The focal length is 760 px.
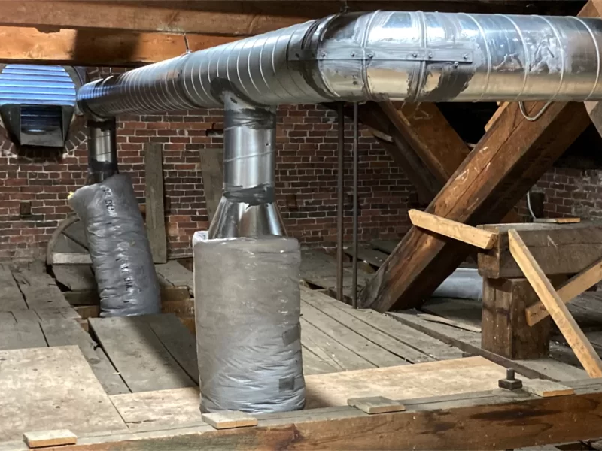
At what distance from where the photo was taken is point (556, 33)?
2.39 m

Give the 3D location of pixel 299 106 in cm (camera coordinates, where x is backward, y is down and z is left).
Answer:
(-717, -113, 2)

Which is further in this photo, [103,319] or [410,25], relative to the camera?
[103,319]

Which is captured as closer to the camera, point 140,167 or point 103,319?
point 103,319

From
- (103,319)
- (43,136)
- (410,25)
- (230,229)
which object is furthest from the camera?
(43,136)

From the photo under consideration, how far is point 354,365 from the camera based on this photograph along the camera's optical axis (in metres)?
3.67

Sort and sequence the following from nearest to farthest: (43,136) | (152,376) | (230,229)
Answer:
(230,229)
(152,376)
(43,136)

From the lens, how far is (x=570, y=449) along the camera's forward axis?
3.07m

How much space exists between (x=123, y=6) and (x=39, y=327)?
6.11 ft

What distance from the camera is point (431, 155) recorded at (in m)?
4.62

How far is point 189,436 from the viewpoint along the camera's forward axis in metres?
2.32

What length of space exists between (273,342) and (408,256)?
206 cm

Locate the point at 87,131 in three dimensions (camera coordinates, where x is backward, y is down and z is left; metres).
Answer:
(-5.97, -0.75, 1.69)

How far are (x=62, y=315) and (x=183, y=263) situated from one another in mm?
2330

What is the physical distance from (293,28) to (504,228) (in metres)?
1.66

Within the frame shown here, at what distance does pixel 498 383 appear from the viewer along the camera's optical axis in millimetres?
3025

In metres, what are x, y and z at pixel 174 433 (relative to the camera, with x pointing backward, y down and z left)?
(-2.32, 0.64, 0.39)

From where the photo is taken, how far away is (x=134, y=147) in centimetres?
676

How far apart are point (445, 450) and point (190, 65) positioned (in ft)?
5.93

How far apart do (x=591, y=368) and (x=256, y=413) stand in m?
1.47

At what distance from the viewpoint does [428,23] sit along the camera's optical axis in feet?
7.35

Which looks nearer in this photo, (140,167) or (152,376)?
(152,376)

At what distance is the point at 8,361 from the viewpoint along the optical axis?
11.8 feet
